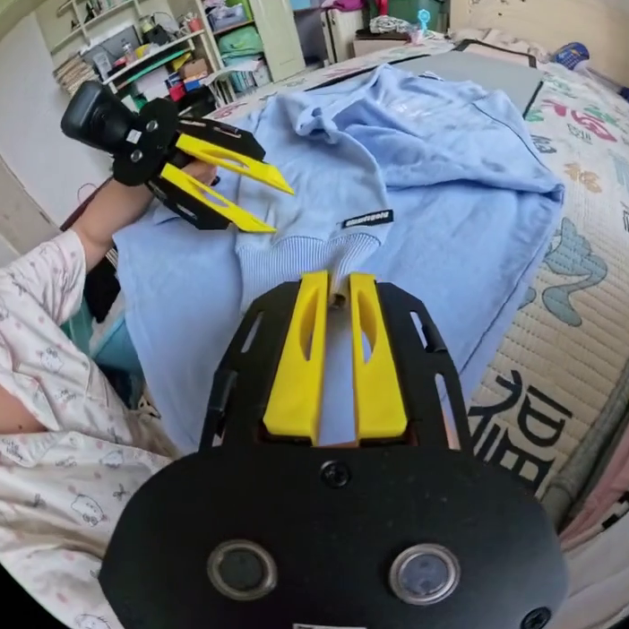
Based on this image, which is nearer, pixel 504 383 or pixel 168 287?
pixel 504 383

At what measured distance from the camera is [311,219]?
0.880ft

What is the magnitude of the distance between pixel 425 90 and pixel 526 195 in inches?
15.62

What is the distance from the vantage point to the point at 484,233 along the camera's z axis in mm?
232

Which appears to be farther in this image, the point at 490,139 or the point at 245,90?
the point at 245,90

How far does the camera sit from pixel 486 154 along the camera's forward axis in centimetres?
26.4

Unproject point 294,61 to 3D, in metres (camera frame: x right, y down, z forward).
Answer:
(-0.336, -2.970, 2.073)

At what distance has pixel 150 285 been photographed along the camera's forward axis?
0.306 m

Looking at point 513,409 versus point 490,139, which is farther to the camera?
point 490,139

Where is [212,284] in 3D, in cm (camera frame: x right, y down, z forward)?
(-11.7, -3.2, 27.9)

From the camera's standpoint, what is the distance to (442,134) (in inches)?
11.62

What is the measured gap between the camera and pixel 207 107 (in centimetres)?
204.3

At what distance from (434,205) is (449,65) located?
37.79 inches

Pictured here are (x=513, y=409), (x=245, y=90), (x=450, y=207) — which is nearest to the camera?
(x=513, y=409)

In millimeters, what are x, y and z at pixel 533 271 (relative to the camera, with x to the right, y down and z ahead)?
(240, -40, 212)

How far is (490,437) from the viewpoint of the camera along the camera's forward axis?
0.170 m

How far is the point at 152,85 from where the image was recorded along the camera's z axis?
5.497ft

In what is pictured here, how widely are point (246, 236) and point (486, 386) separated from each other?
11.41 inches

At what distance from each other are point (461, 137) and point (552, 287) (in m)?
0.262

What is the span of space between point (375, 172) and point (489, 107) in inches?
14.93

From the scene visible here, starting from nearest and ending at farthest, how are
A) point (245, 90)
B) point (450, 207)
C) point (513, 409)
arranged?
1. point (513, 409)
2. point (450, 207)
3. point (245, 90)

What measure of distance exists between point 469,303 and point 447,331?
3.9 centimetres

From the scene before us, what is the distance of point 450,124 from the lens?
12.68 inches
